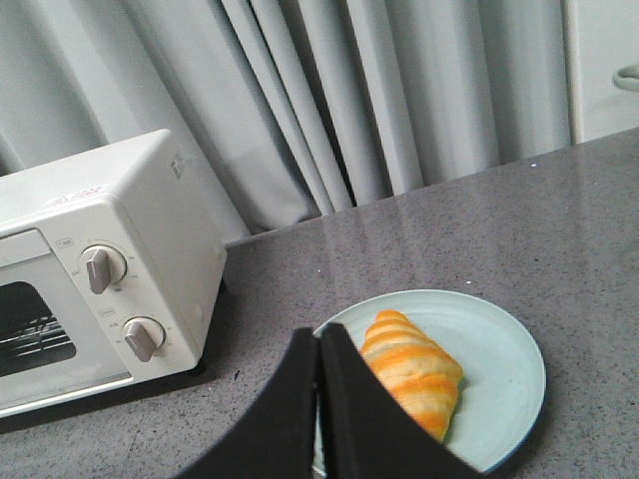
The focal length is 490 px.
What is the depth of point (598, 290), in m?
0.428
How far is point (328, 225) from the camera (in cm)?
68.9
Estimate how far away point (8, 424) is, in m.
0.496
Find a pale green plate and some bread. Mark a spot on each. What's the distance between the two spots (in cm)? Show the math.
Pale green plate: pixel (502, 388), depth ≈ 36.3 cm
Bread: pixel (420, 374), depth ≈ 34.5 cm
Gap across the image ≈ 6.5 cm
Depth gap = 36.3 − 34.5 = 1.8 cm
Distance = √(gap across the image² + depth gap²) = √(6.5² + 1.8²) = 6.7 cm
